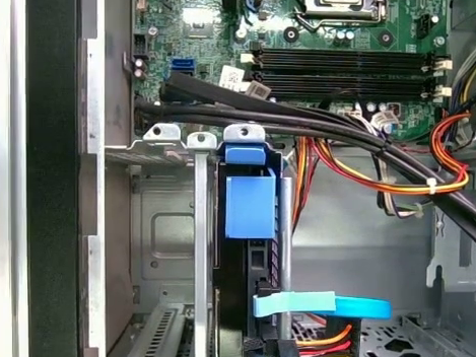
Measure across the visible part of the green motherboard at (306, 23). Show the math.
Real size ≈ 24.5 cm
Edge pixels: (134, 23), (447, 23)
Size in the image = 447 − 134 = 313 px
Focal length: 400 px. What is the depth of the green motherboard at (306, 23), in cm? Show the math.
Distance from the camera = focal length × real size / size in the image = 400 × 24.5 / 313 = 31.3 cm
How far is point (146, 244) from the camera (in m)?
0.32
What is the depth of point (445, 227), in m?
0.28
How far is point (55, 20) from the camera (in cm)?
14.6
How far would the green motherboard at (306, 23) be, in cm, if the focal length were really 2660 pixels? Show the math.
Distance from the camera = focal length × real size / size in the image = 2660 × 24.5 / 313 = 208.2 cm
